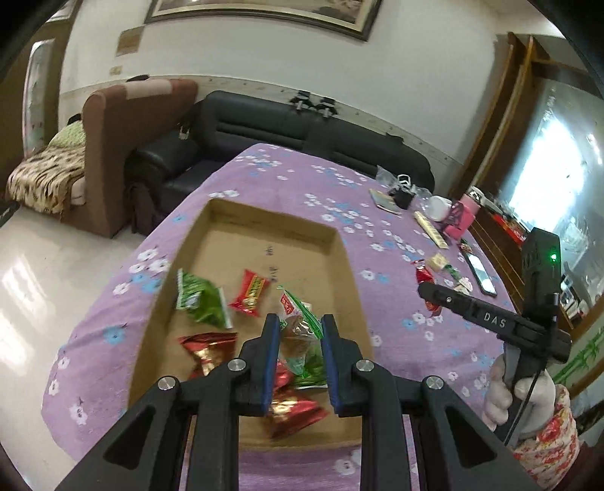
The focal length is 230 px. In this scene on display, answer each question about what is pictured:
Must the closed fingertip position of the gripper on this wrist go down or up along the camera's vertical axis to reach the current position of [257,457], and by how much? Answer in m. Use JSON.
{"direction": "down", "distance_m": 0.120}

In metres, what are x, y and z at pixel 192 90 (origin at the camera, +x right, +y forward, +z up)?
(-0.783, 1.229, 1.255)

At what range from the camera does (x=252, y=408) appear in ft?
0.200

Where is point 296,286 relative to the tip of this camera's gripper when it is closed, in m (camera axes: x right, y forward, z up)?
(-0.002, 0.155, 0.003)

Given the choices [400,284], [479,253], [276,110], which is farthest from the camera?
[276,110]

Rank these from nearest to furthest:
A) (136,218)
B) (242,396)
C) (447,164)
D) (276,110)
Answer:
1. (242,396)
2. (136,218)
3. (276,110)
4. (447,164)

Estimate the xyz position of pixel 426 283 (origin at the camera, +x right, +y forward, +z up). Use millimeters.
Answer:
(136, 221, -24)

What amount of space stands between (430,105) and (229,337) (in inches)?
80.08

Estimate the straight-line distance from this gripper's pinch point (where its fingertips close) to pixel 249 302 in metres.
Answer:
0.106

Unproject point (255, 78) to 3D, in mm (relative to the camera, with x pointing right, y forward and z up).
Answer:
(-316, 1296, 1341)

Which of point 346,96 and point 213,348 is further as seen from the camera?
point 346,96

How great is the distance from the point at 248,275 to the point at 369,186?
575 mm

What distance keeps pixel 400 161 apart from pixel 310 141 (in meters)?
0.665

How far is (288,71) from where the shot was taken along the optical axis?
1261 mm

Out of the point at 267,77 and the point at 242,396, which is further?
the point at 267,77

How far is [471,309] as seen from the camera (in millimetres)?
152

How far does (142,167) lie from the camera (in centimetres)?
96.6

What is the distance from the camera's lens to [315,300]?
0.914 ft

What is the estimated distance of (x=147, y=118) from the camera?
0.923m

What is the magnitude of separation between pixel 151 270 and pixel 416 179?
1.744 metres

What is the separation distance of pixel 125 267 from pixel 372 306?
324 mm

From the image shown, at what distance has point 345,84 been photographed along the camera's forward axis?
1303 millimetres

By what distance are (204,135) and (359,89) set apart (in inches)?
45.52

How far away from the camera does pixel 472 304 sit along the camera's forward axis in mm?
155

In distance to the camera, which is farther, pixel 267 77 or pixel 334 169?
pixel 267 77

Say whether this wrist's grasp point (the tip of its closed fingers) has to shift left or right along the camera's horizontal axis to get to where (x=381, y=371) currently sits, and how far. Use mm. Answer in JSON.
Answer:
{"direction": "right", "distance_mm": 29}

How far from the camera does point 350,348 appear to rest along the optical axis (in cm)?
8.9
